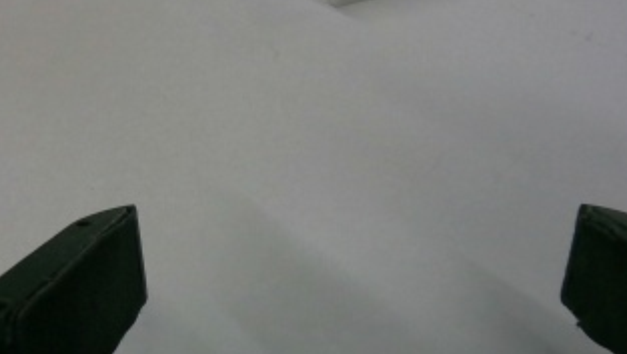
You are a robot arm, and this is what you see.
<question>In this picture, how far from the camera is the spot at pixel (271, 291)? Give it in cm. Answer in a sentence.</question>
<answer>By my estimate, the spot at pixel (271, 291) is 12.1 cm from the camera.</answer>
<question>Tell me how far into the scene the spot at pixel (623, 181) sits, measured from the camera. Give it in cm. Answer in a sentence.</question>
<answer>Along the camera's viewing axis, the spot at pixel (623, 181) is 13.0 cm out.</answer>
<question>I'd like to know which is nearer the camera: the spot at pixel (301, 197) or the spot at pixel (519, 299). Answer in a sentence.</question>
<answer>Checking the spot at pixel (301, 197) against the spot at pixel (519, 299), the one with less depth is the spot at pixel (519, 299).</answer>
<question>What's the distance from my viewpoint to the spot at pixel (417, 87)? Give it in cm. Answer in a sentence.</question>
<answer>By my estimate, the spot at pixel (417, 87) is 15.9 cm from the camera.</answer>
<question>More than 8 cm between the camera and the spot at pixel (509, 223)? (Y/N)</question>
<answer>Y</answer>
<question>how far the spot at pixel (301, 197) from the spot at pixel (509, 223)
Give it in cm. Answer in a sentence.</question>
<answer>The spot at pixel (301, 197) and the spot at pixel (509, 223) are 6.2 cm apart.</answer>
<question>Straight-line distance, the spot at pixel (271, 291) to the spot at pixel (519, 299)? Give it in cm. Answer in a sentence.</question>
<answer>The distance separating the spot at pixel (271, 291) and the spot at pixel (519, 299) is roughly 6.7 cm.</answer>
